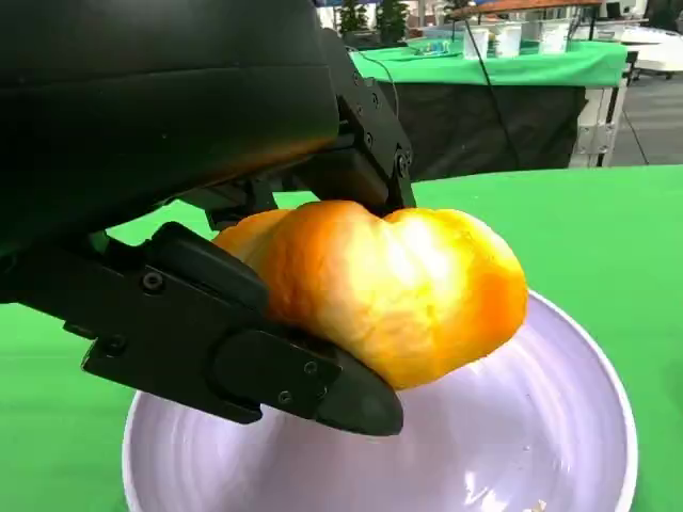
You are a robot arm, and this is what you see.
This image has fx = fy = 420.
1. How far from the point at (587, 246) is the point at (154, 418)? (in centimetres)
28.9 cm
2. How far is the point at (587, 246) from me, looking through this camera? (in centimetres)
29.7 cm
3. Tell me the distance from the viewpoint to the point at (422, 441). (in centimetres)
16.8 cm
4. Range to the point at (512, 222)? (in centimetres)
34.4 cm
